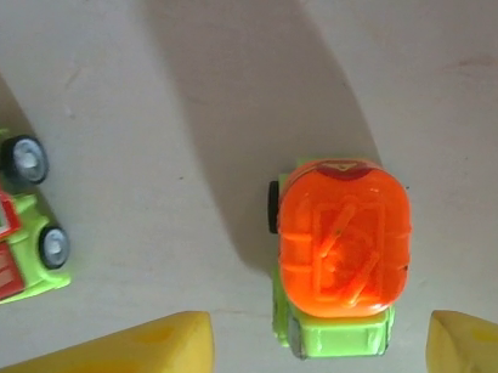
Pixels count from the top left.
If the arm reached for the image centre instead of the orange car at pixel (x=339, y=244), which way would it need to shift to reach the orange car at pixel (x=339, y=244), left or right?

right

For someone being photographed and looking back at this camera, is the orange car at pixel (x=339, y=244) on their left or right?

left

